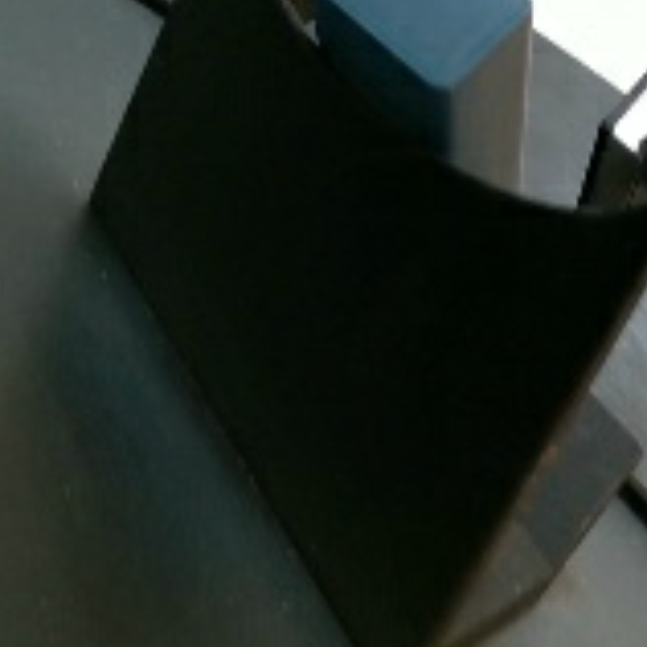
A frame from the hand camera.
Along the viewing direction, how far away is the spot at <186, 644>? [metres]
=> 0.092
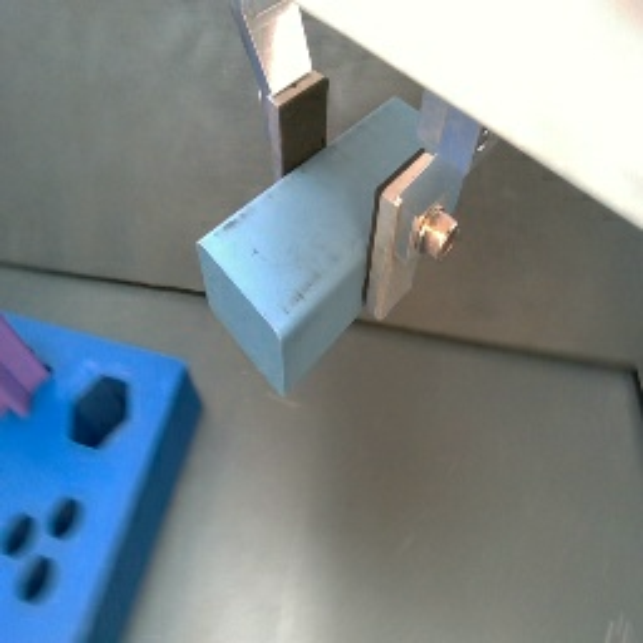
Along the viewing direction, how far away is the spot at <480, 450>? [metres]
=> 0.298
